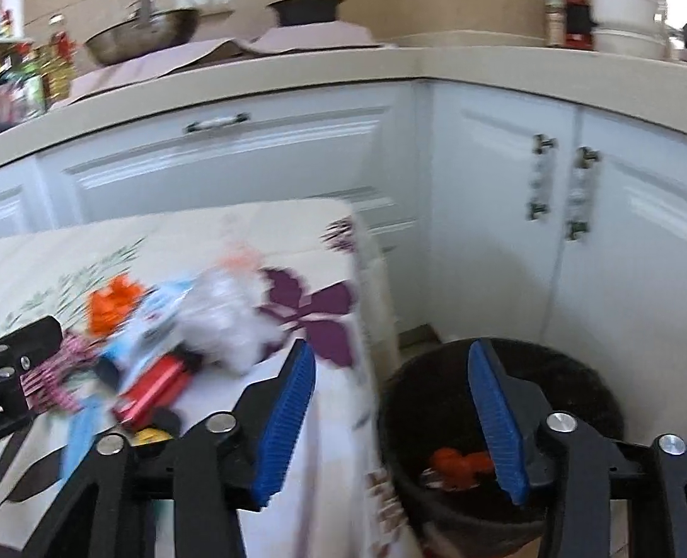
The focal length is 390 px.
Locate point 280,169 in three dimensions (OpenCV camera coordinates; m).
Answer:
(-0.123, -0.206, 0.714)

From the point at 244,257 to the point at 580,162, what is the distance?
368 millimetres

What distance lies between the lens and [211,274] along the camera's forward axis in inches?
9.89

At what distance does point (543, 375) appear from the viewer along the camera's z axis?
0.439m

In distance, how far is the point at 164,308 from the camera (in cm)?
24.9

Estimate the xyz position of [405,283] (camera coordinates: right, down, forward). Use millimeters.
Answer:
(150, 10, 936)

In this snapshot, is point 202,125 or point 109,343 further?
point 202,125

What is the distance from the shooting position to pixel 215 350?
0.668ft

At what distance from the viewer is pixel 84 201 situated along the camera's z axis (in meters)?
0.633

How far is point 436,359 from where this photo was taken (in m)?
0.465

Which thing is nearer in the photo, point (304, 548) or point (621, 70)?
point (304, 548)

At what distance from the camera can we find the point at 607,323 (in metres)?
0.400

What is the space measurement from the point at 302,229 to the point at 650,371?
1.389 feet

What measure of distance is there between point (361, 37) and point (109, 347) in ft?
2.646

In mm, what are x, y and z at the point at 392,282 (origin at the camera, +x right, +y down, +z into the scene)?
(117, 8, 922)

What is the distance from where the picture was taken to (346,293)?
28.3cm

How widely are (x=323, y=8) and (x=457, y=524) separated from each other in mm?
1015

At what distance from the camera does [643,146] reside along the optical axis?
0.290 m

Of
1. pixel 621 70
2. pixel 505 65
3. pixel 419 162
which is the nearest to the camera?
pixel 621 70

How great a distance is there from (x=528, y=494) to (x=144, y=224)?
495mm

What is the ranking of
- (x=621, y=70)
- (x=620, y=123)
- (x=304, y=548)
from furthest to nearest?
(x=620, y=123), (x=621, y=70), (x=304, y=548)

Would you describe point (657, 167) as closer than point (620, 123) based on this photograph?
Yes

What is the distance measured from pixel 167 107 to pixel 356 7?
801mm
